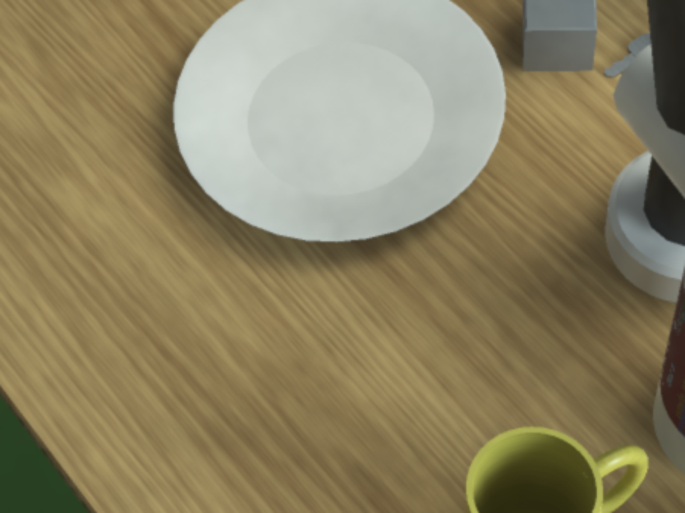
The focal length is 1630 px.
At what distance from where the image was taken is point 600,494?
0.793 m

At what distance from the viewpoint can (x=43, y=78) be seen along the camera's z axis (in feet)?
3.541

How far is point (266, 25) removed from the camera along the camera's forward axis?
1071 mm

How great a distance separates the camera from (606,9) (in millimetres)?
1076

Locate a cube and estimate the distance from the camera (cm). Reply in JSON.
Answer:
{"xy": [559, 23], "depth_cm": 101.7}

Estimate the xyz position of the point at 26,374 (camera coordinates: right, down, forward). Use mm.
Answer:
(-188, 70, 967)

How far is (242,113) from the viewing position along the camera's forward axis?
1047 millimetres

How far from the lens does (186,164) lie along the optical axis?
1.036 m

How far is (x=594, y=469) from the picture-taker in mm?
800

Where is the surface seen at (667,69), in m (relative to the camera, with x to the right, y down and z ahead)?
(0.158, -0.091, 0.802)

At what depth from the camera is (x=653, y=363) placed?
944 millimetres
